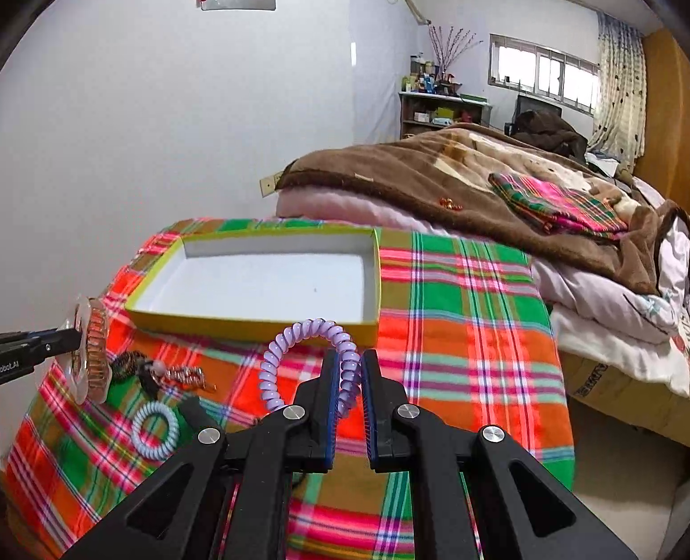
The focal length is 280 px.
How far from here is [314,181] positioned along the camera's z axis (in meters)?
0.553

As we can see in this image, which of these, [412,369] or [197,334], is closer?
[412,369]

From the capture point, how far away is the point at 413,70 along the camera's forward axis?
6.226 feet

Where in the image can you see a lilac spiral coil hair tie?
[305,351]

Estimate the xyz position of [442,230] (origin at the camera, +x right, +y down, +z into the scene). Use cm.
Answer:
(17.7, -9.1, 47.2)

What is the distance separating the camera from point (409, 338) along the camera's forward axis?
240mm

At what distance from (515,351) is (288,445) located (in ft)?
0.769

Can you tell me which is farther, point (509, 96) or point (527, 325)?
point (509, 96)

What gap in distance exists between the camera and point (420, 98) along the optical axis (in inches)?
76.50

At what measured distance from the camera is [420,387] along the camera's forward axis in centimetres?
20.2

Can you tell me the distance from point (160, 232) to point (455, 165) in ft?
2.442

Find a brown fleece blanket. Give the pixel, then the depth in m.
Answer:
(439, 177), 0.605 m

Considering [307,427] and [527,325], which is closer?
[307,427]

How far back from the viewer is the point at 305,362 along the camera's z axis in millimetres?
228

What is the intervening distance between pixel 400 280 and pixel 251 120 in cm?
112.4

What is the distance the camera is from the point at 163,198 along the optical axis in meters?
0.843

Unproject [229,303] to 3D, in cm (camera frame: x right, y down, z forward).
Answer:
(-12.7, 2.5, 28.4)

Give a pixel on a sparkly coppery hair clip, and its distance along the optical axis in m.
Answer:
[188,376], 0.208 m

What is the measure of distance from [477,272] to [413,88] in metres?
2.297

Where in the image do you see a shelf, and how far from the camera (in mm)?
[443, 110], 1893 mm

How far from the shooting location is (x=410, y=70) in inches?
74.79

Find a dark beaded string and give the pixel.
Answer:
(126, 365)
